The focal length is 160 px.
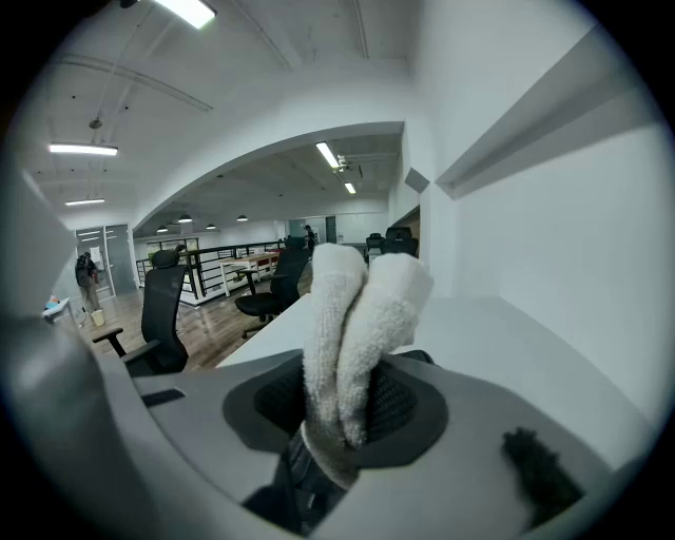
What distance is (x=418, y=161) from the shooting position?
109.2cm

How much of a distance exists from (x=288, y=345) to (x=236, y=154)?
234.0 cm

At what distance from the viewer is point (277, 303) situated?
145.3cm

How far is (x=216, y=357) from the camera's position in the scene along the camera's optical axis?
49.29 inches

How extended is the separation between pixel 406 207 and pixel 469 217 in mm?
1832

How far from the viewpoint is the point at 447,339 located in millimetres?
379

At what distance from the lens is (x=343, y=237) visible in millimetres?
5143

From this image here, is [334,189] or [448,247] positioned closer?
[448,247]

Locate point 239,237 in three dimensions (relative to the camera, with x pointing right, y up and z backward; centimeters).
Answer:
(-344.2, 117.6, -490.2)

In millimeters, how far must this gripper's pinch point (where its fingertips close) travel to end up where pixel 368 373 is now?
43

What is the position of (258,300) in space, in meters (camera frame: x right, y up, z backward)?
(-0.827, -0.289, -1.513)

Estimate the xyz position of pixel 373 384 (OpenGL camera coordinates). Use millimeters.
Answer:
(18, -58, -71)

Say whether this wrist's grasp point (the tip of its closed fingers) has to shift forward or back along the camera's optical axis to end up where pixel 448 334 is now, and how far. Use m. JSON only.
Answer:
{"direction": "forward", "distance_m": 0.289}

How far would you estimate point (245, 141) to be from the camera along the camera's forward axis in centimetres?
148.0

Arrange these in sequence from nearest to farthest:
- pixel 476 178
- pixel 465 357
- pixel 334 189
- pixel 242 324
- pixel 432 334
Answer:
1. pixel 465 357
2. pixel 432 334
3. pixel 476 178
4. pixel 242 324
5. pixel 334 189

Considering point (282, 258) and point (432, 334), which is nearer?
point (432, 334)

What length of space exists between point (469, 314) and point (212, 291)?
4015 mm

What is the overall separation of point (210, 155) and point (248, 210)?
3.487 m

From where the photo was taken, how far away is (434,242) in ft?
3.891

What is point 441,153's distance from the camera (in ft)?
2.828

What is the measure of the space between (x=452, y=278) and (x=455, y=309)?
77.9 cm

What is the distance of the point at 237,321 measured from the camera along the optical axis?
1.989 metres

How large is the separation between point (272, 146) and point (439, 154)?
5.572 feet

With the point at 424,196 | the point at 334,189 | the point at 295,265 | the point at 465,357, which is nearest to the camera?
the point at 465,357

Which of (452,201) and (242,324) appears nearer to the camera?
(452,201)

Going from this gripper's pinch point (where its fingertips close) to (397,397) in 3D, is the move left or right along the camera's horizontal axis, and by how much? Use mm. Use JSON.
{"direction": "right", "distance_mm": 32}

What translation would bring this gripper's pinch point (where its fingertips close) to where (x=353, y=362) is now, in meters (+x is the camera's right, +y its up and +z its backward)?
(0.013, 0.012, 0.040)
